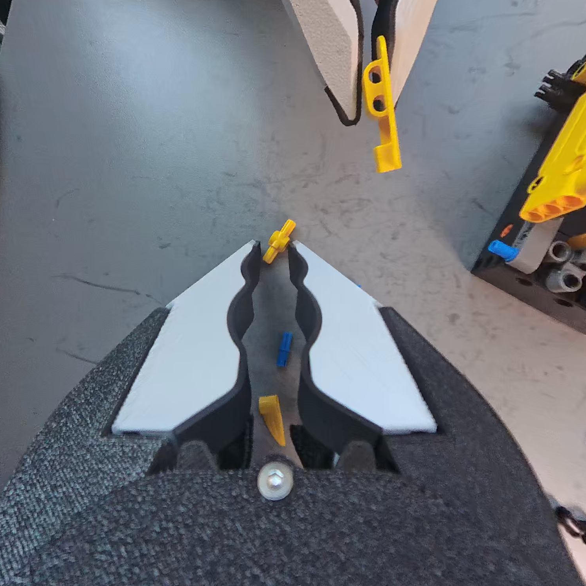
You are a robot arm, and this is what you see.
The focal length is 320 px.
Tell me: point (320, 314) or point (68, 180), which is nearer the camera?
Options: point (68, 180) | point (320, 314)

point (320, 314)

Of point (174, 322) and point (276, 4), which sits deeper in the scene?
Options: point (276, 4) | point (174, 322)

point (276, 4)

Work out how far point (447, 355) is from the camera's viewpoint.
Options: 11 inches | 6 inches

6 inches

